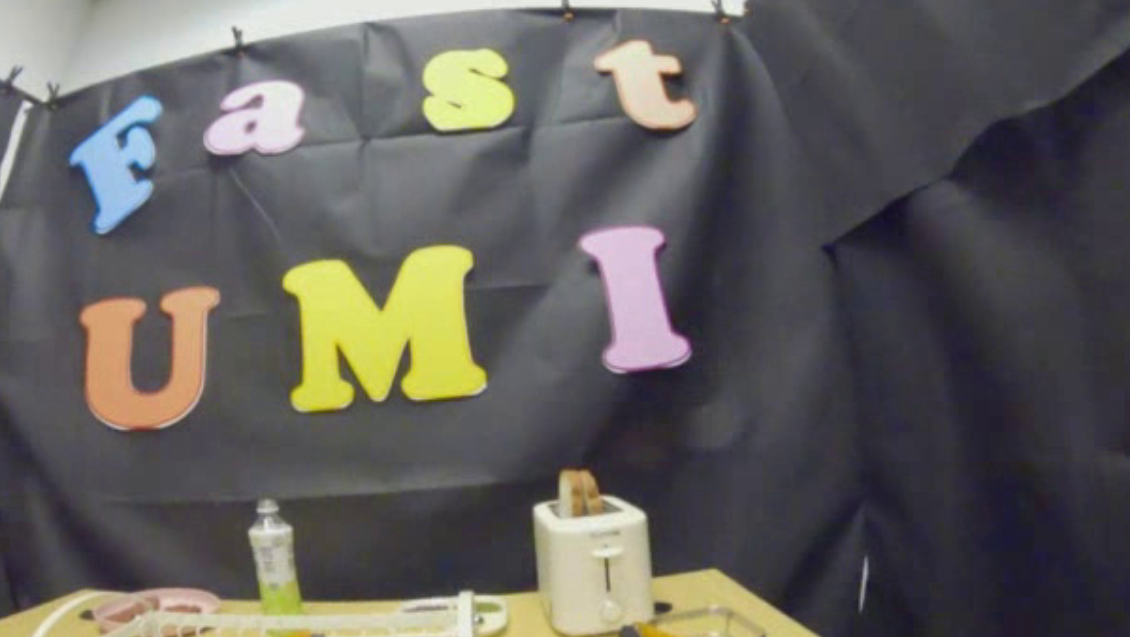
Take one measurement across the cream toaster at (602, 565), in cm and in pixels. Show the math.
True size ≈ 13.2 cm
Endpoints: (537, 570), (648, 562)
Size in the image = √((648 − 537)² + (570 − 562)²) = 111 px
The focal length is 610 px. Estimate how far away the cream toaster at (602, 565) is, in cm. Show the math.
Distance = focal length × true size ÷ size in the image = 610 × 13.2 ÷ 111 = 72.5 cm
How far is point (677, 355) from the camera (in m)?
1.034
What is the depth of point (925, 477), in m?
0.785
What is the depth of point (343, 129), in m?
1.077
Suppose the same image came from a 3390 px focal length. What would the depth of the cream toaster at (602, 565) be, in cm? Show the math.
Distance = focal length × true size ÷ size in the image = 3390 × 13.2 ÷ 111 = 403.1 cm
